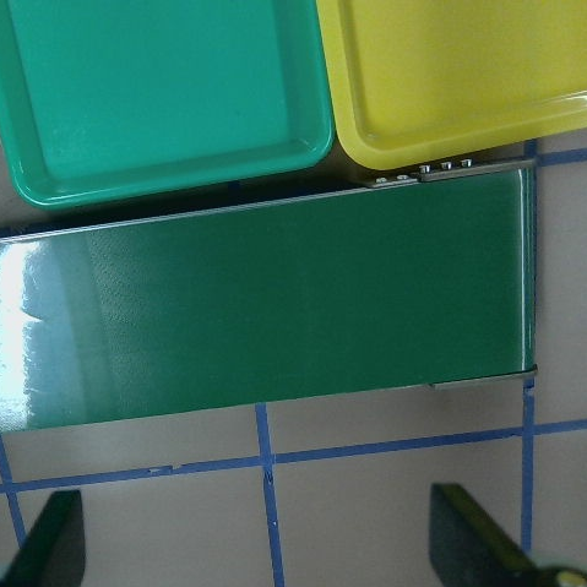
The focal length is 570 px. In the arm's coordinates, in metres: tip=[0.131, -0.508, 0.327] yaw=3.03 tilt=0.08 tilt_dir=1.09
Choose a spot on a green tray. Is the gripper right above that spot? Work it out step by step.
Green tray: at (389, 287)
Spot straight below the gripper: (238, 305)
Gap right in the image ≈ 0.108 m
Gap up in the image ≈ 0.011 m
Image right, in the arm's axes = (cos(yaw), sin(yaw)) = (cos(3.03), sin(3.03)) = (-0.994, 0.111)
Image up, in the arm's axes = (-sin(yaw), cos(yaw)) = (-0.111, -0.994)
Move = gap right × image right + gap up × image up = 0.108 × (-0.994, 0.111) + 0.011 × (-0.111, -0.994) = (-0.109, 0.001) m
New position = tip + move = (0.131, -0.508) + (-0.109, 0.001) = (0.022, -0.507) m
Length of the move = √((-0.109)² + 0.001²) = 0.109 m
Lined up (within 0.02 m)? 0.109 ≥ 0.02, so no
